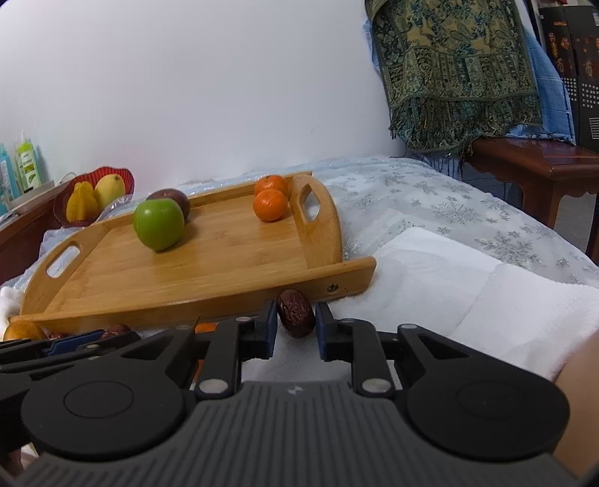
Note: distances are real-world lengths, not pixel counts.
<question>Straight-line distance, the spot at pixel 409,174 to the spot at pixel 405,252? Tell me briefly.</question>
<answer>27 cm</answer>
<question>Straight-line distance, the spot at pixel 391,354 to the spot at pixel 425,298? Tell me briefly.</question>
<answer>10 cm</answer>
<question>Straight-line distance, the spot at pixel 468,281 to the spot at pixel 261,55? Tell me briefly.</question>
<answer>71 cm</answer>
